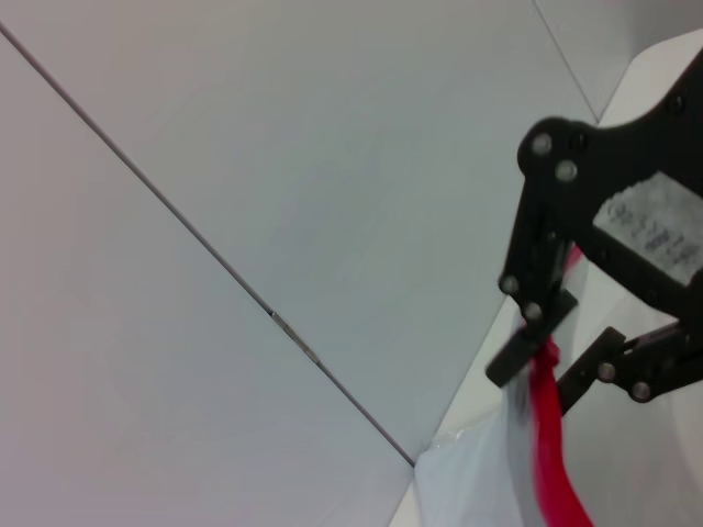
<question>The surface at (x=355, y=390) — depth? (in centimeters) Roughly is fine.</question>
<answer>45</answer>
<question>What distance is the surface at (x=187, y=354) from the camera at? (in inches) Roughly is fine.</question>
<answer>15</answer>
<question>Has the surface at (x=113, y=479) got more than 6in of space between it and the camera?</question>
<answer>yes</answer>
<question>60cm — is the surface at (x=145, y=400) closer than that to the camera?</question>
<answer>yes</answer>
